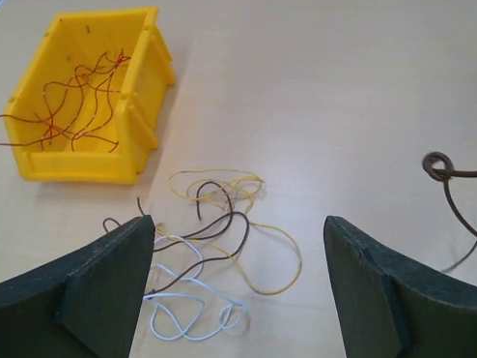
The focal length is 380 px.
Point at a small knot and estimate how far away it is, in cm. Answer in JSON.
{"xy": [439, 175], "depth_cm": 33.2}
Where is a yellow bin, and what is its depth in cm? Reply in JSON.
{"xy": [79, 120], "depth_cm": 42.1}
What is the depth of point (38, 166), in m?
0.355
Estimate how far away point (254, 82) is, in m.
0.419
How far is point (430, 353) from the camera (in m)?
0.064
